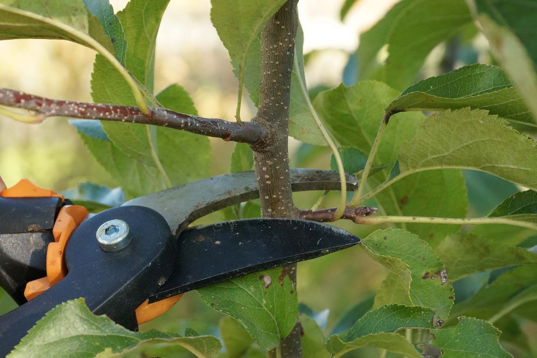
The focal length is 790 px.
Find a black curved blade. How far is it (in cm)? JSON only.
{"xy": [248, 250], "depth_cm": 21.7}
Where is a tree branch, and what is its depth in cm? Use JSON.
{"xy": [332, 214], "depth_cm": 22.5}
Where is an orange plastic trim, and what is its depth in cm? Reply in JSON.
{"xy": [57, 250], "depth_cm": 22.3}
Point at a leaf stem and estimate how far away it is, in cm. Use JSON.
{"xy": [330, 144], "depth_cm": 22.7}
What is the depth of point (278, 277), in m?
0.219
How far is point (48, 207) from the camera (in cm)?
23.2
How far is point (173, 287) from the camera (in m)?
0.215
